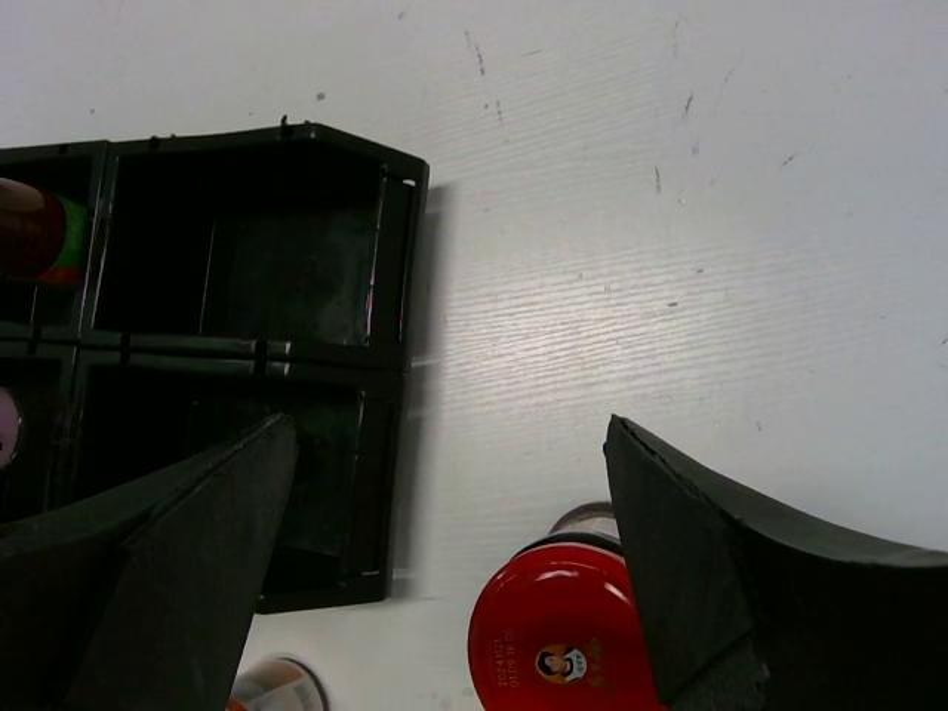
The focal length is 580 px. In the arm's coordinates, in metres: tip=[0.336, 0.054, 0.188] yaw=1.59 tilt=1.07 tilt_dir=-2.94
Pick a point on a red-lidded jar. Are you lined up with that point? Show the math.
Red-lidded jar: pixel (554, 636)
Spot straight below the gripper: (566, 442)
Offset right in the image ≈ 0.019 m, ignoring height (the point only appears left of the landing spot because of the viewpoint)
Offset up in the image ≈ -0.060 m
Image right, in the arm's axes = (cos(yaw), sin(yaw)) = (cos(1.59), sin(1.59)) = (-0.019, 1.000)
Image up, in the arm's axes = (-sin(yaw), cos(yaw)) = (-1.000, -0.019)
Move = offset right * image right + offset up * image up = 0.019 * (-0.019, 1.000) + (-0.060) * (-1.000, -0.019) = (0.060, 0.020) m
Goal = tip + move = (0.336, 0.054) + (0.060, 0.020) = (0.396, 0.074) m
Length of the move = sqrt(0.060^2 + 0.020^2) = 0.063 m
Lined up (within 0.02 m)? 0.063 >= 0.02, so no
